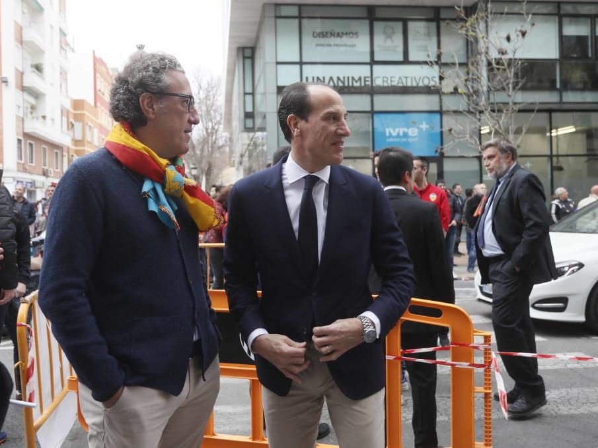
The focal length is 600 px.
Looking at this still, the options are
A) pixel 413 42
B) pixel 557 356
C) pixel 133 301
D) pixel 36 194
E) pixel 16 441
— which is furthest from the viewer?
pixel 36 194

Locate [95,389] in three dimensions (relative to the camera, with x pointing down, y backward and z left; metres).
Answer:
(0.53, -1.89, 0.65)

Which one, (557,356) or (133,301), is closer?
(133,301)

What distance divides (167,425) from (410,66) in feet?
66.6

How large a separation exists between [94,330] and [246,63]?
25654mm

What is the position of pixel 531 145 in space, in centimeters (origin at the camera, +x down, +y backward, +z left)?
(-286, -2183, -847)

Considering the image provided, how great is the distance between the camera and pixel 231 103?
4308 cm

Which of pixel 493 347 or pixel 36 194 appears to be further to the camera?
pixel 36 194

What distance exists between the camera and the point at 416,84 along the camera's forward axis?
21118 mm

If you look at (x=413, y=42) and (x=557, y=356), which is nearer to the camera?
(x=557, y=356)

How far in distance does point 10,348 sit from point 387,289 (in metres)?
6.34

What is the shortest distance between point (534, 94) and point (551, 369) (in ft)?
56.3

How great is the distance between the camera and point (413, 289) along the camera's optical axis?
248cm

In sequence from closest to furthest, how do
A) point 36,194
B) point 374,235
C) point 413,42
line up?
point 374,235
point 413,42
point 36,194

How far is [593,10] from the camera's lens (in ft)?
70.7

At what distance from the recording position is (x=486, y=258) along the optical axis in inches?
205

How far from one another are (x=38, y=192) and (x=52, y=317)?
4515 centimetres

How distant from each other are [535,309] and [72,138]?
56273mm

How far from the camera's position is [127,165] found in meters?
2.09

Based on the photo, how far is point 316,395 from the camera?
240 centimetres

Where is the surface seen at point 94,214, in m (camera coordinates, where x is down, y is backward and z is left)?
(-0.03, -1.97, 0.68)

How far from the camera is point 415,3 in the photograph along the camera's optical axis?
824 inches

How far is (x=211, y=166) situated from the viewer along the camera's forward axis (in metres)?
36.5
